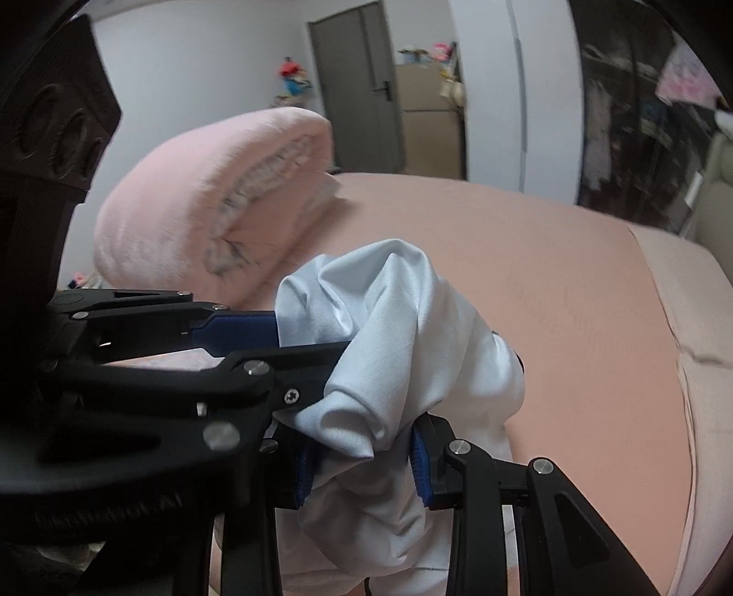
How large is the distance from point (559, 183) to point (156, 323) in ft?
6.555

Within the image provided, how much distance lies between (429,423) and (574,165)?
6.373 feet

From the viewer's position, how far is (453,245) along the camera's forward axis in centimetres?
67.6

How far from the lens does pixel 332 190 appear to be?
87.8 cm

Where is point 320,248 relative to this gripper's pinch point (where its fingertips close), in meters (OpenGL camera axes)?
(-0.129, 0.239, -0.626)

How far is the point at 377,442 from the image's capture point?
3.46 inches

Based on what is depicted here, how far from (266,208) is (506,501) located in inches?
27.71

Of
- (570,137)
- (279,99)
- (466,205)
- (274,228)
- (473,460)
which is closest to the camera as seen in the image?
(473,460)

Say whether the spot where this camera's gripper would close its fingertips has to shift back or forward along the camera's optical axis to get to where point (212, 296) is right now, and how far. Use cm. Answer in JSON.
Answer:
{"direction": "forward", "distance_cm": 34.7}

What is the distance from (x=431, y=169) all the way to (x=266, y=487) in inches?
87.26

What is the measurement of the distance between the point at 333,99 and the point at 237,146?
2.571 meters

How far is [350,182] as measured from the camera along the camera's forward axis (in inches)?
48.79

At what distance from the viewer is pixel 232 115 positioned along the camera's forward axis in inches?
63.66

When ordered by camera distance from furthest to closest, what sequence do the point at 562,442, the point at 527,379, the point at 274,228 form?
1. the point at 274,228
2. the point at 527,379
3. the point at 562,442

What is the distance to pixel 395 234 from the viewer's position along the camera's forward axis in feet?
2.493

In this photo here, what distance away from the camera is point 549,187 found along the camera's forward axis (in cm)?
138.6

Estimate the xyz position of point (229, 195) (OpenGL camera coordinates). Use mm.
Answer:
(-280, 259, -486)

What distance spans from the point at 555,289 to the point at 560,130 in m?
1.452

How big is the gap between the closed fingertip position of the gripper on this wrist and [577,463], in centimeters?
33.4

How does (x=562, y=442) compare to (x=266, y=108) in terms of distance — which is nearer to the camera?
(x=562, y=442)

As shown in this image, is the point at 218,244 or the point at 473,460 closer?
the point at 473,460

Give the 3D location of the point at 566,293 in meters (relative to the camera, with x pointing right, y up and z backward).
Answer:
(0.419, 0.062, -0.490)

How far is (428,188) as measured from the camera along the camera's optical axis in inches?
41.10

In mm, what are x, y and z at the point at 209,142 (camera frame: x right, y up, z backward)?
(-323, 368, -428)

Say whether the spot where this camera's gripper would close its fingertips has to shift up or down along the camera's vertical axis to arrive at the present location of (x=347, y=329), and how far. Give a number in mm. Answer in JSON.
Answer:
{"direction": "up", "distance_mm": 34}

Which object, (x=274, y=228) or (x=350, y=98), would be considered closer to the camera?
(x=274, y=228)

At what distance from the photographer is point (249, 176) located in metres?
0.517
